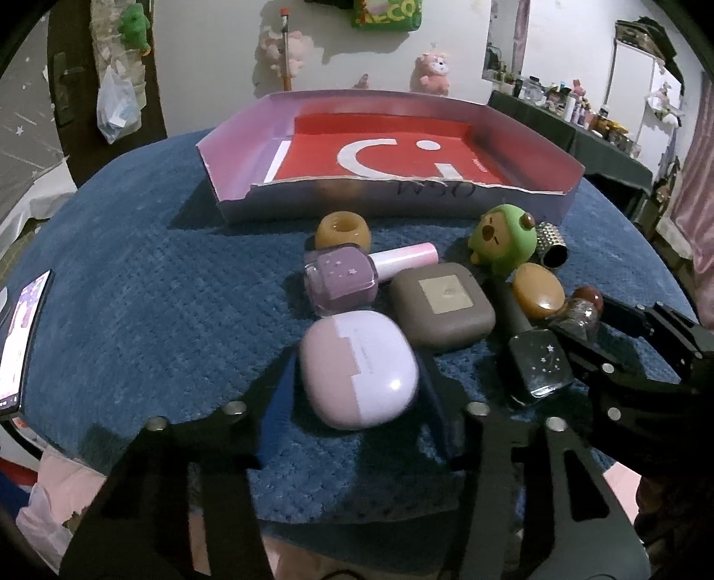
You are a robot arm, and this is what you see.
Work out how far point (375, 482) is from the camera's viewpoint. (in cm)
Answer:
Approximately 8.4 cm.
Estimate depth: point (150, 320). (in cm)
Answer:
The camera is 12.5 cm from point (150, 320).
What's the distance from my viewpoint to point (461, 391)? (in cm)
Answer:
Roughly 8.3 cm.
what depth is point (276, 254) at
(in cm)
Answer:
The depth is 16.2 cm.
